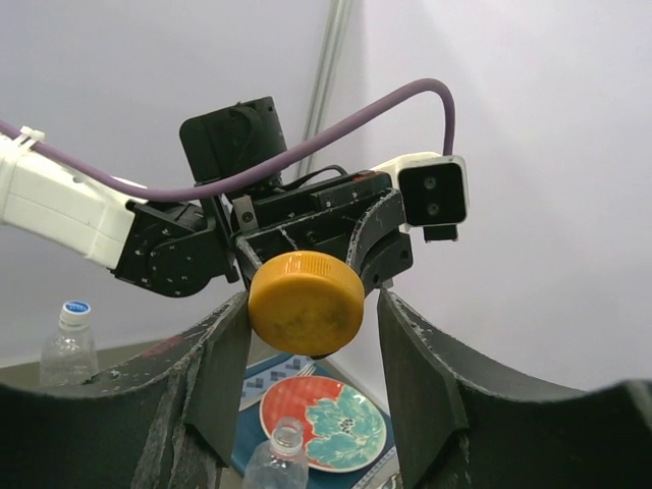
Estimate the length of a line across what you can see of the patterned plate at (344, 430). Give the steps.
Actual size ≈ 21.5 cm
Opposite edges: (273, 385), (376, 458)
Apparent size = √((376 − 273)² + (458 − 385)²) = 126 px
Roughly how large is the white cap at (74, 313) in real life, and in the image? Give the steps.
Actual size ≈ 3.3 cm
Opposite edges: (74, 301), (74, 328)
Apparent size = 328 − 301 = 27 px
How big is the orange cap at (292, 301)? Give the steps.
Actual size ≈ 3.7 cm
Opposite edges: (250, 297), (362, 308)
Apparent size = √((362 − 250)² + (308 − 297)²) = 113 px
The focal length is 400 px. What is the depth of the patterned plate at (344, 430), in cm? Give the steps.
Distance from the camera = focal length × actual size ÷ apparent size = 400 × 21.5 ÷ 126 = 68.3 cm
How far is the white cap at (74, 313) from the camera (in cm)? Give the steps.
Distance from the camera = focal length × actual size ÷ apparent size = 400 × 3.3 ÷ 27 = 48.9 cm
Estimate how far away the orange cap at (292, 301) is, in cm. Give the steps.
Distance from the camera = focal length × actual size ÷ apparent size = 400 × 3.7 ÷ 113 = 13.1 cm
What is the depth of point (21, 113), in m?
0.60
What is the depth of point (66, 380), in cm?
48.5
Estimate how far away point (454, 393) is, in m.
0.07
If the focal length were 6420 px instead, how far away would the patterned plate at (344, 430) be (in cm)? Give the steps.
Distance from the camera = focal length × actual size ÷ apparent size = 6420 × 21.5 ÷ 126 = 1095.5 cm
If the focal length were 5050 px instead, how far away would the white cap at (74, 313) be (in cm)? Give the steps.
Distance from the camera = focal length × actual size ÷ apparent size = 5050 × 3.3 ÷ 27 = 617.2 cm
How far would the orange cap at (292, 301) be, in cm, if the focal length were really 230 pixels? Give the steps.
Distance from the camera = focal length × actual size ÷ apparent size = 230 × 3.7 ÷ 113 = 7.5 cm
